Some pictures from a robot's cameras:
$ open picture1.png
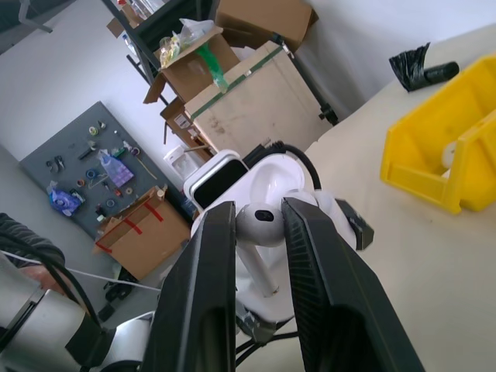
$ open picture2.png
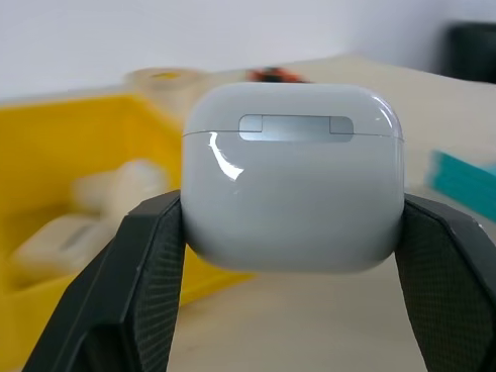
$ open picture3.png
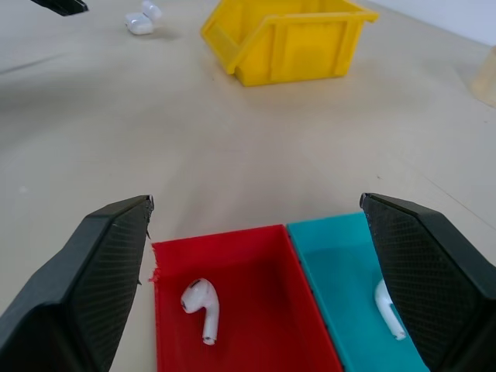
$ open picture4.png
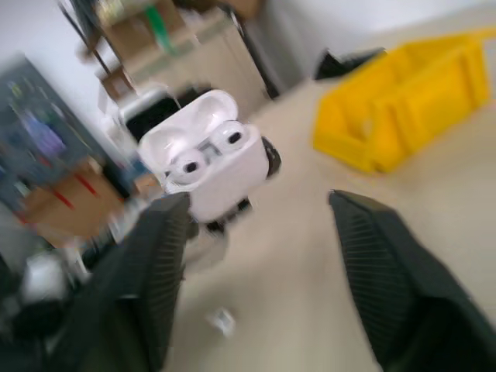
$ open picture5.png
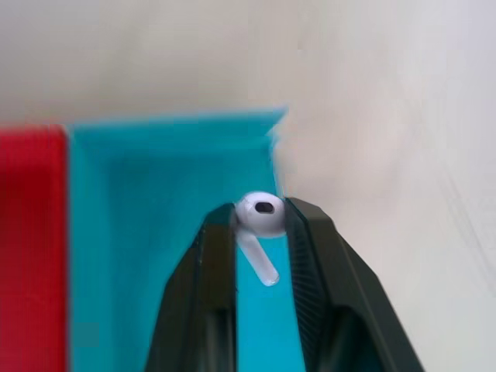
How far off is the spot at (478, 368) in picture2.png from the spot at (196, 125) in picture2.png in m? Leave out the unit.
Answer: 0.072
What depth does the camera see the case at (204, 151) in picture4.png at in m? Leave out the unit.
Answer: 0.171
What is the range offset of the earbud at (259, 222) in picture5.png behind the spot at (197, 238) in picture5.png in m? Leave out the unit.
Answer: 0.021
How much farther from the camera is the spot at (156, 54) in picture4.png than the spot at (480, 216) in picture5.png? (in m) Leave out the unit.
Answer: 0.742
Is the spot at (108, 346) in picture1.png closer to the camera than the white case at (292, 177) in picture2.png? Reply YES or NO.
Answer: NO
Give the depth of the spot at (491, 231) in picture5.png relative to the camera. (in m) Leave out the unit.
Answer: 0.185
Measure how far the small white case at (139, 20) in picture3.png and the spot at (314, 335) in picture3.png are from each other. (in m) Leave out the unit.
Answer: 0.501
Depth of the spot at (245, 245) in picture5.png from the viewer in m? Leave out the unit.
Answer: 0.103
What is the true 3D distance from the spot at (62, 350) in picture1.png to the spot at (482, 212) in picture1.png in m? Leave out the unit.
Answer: 0.435
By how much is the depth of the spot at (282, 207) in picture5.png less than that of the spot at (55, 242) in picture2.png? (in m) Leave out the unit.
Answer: 0.149
